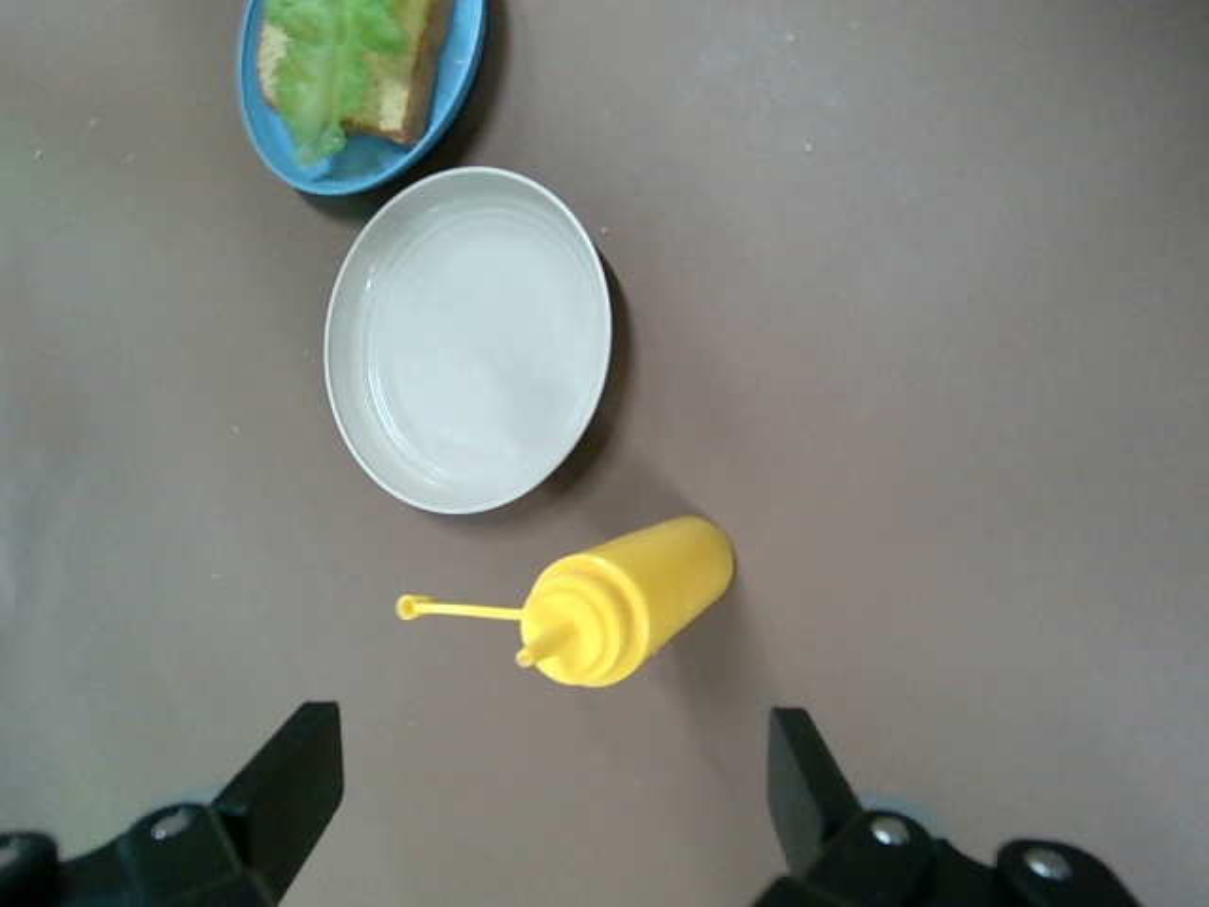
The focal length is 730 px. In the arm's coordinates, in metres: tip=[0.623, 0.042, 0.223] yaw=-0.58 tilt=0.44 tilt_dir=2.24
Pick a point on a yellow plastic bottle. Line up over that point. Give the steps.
Yellow plastic bottle: pixel (601, 609)
Going straight down, the gripper lands at: (767, 581)
Error right in the picture ≈ -0.027 m
Error up in the picture ≈ 0.010 m (measured in the arm's xy plane; from this camera angle, the point appears below the landing spot)
Picture right, in the arm's axes = (cos(yaw), sin(yaw)) = (cos(-0.58), sin(-0.58)) = (0.836, -0.548)
Picture up, in the arm's axes = (-sin(yaw), cos(yaw)) = (0.548, 0.836)
Move = error right * picture right + error up * picture up = -0.027 * (0.836, -0.548) + 0.010 * (0.548, 0.836) = (-0.017, 0.023) m
Target = tip + move = (0.623, 0.042) + (-0.017, 0.023) = (0.606, 0.065) m
Length of the move = sqrt((-0.017)^2 + 0.023^2) = 0.029 m
Already lined up (within 0.02 m)? 0.029 >= 0.02, so no
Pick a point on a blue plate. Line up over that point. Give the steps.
Blue plate: pixel (371, 159)
Going straight down, the gripper lands at: (767, 581)
Error right in the picture ≈ -0.249 m
Error up in the picture ≈ 0.259 m
Picture right, in the arm's axes = (cos(yaw), sin(yaw)) = (cos(-0.58), sin(-0.58)) = (0.836, -0.548)
Picture up, in the arm's axes = (-sin(yaw), cos(yaw)) = (0.548, 0.836)
Move = error right * picture right + error up * picture up = -0.249 * (0.836, -0.548) + 0.259 * (0.548, 0.836) = (-0.066, 0.353) m
Target = tip + move = (0.623, 0.042) + (-0.066, 0.353) = (0.557, 0.395) m
Length of the move = sqrt((-0.066)^2 + 0.353^2) = 0.359 m
Already lined up (within 0.02 m)? 0.359 >= 0.02, so no
